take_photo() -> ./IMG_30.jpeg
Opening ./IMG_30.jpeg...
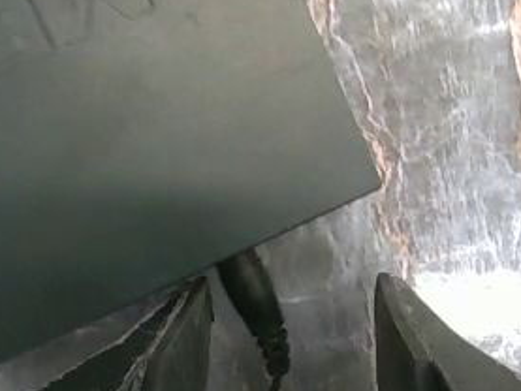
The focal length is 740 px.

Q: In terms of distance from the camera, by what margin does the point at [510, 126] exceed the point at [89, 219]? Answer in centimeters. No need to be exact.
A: 3
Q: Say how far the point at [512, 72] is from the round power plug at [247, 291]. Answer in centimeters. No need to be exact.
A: 7
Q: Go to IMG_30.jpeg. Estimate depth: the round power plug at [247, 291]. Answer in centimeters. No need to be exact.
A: 14
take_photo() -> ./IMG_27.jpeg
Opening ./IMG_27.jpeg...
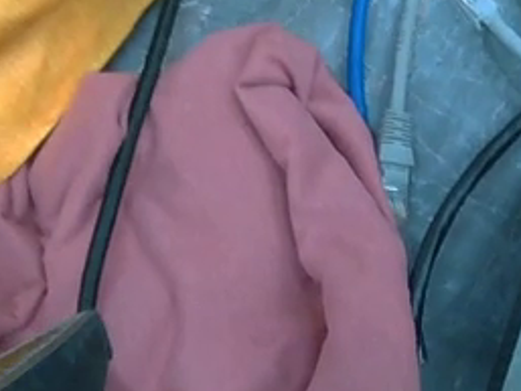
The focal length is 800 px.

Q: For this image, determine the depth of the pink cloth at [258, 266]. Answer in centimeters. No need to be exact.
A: 28
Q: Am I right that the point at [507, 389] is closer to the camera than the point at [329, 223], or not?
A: Yes.
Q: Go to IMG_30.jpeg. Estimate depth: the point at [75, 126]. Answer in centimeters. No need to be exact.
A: 12
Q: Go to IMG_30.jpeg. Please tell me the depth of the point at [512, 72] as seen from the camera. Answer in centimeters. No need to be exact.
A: 15
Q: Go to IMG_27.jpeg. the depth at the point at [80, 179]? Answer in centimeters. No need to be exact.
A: 30
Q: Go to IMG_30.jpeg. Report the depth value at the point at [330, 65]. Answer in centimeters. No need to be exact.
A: 12
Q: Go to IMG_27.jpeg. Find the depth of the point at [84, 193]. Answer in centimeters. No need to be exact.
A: 30
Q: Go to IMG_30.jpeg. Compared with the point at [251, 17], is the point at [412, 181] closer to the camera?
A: No.
